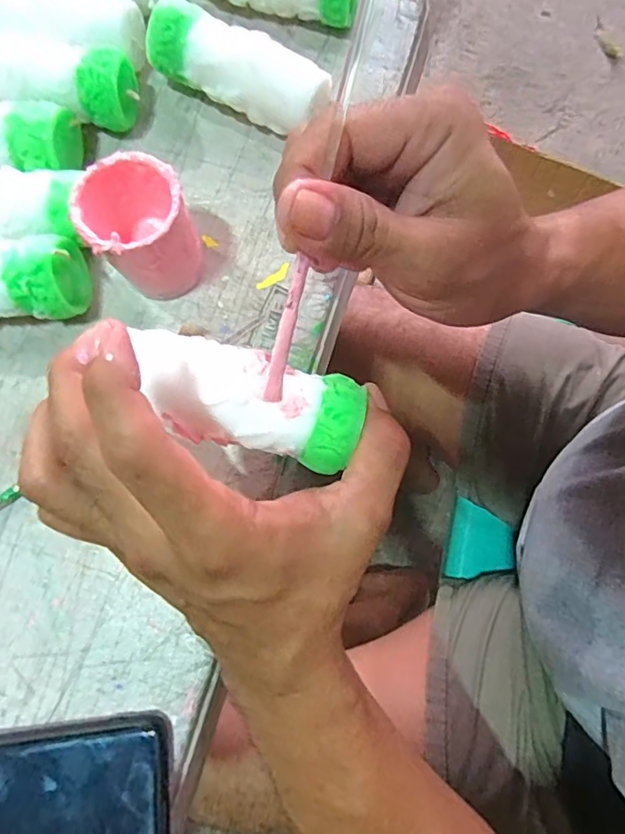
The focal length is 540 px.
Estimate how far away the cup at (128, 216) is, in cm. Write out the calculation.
Edges: (147, 154), (148, 297)
Physical size ~ 7.4 cm
Size in pixels = sqrt((148 - 147)**2 + (297 - 154)**2) = 143 px
Depth = focal length * physical size / size in pixels = 540 * 7.4 / 143 = 27.9 cm
